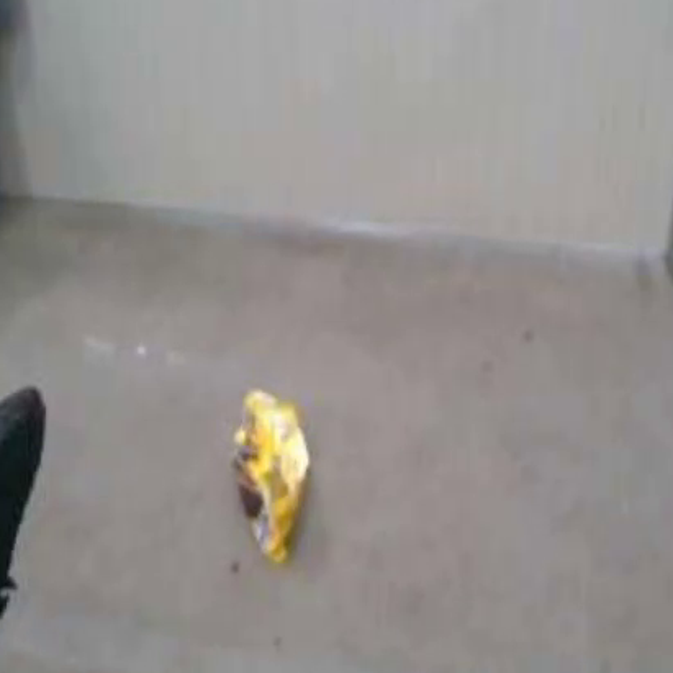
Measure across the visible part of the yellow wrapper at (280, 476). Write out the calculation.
Real size ~ 7.3 cm
Edges: (236, 476), (305, 476)
Size in the image = 305 - 236 = 69 px
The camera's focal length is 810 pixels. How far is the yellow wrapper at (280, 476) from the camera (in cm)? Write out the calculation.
Depth = focal length * real size / size in the image = 810 * 7.3 / 69 = 85.7 cm
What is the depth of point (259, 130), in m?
1.418
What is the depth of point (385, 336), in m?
1.102
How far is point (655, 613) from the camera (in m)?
0.691
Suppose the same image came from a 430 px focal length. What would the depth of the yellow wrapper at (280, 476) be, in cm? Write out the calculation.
Depth = focal length * real size / size in the image = 430 * 7.3 / 69 = 45.5 cm
